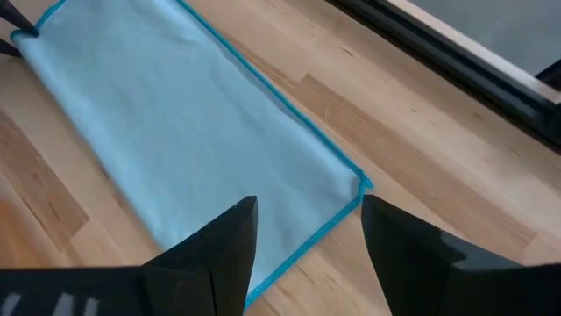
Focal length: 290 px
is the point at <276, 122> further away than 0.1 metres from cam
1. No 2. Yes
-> 2
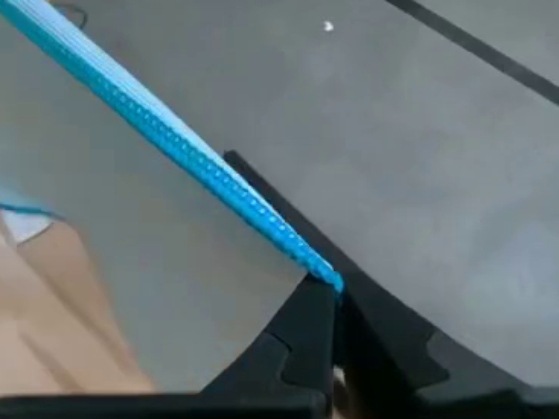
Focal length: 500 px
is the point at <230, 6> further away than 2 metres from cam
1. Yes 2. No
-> 2
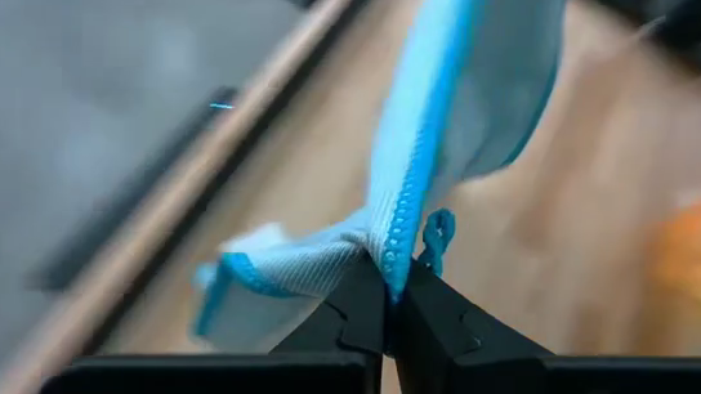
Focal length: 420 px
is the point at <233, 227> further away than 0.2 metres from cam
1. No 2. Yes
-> 2
